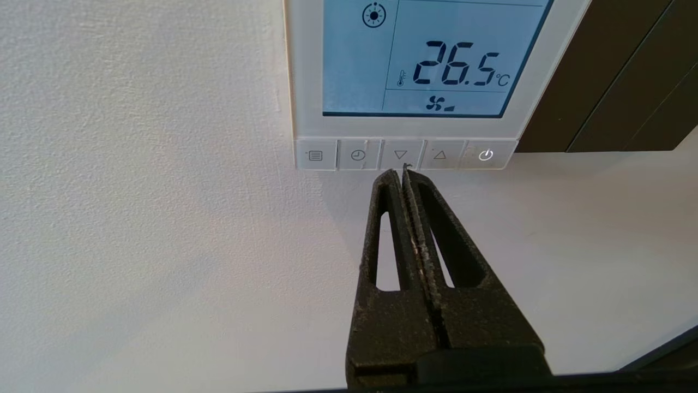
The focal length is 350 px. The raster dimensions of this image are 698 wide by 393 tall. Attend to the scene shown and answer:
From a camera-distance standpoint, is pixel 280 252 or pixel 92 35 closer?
pixel 92 35

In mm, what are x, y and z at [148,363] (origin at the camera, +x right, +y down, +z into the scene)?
(-156, 124, 267)

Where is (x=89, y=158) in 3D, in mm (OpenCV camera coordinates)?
(-106, -17, 141)

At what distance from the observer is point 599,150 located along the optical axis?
153 mm

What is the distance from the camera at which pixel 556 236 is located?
0.214 metres

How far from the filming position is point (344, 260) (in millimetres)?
210

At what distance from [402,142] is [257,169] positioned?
0.221 feet

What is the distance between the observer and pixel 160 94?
125 millimetres

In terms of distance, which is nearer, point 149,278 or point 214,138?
point 214,138

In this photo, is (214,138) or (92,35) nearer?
(92,35)

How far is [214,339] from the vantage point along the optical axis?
0.255 meters

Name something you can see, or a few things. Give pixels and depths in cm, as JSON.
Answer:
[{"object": "control panel", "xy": [305, 82], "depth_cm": 10.4}, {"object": "buttons", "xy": [403, 155], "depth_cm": 12.8}]

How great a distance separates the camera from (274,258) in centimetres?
20.1

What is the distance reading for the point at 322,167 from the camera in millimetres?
129

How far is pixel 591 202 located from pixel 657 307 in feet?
0.655

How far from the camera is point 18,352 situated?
0.723 feet

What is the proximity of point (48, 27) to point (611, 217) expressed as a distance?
27.3 centimetres

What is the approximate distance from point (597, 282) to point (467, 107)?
0.224m
